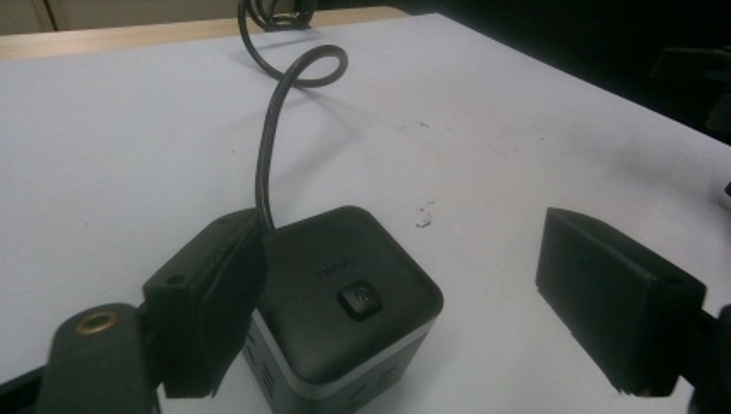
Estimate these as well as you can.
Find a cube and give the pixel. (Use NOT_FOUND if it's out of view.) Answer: (345,311)
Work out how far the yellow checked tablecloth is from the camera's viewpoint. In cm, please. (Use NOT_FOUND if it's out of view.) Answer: NOT_FOUND
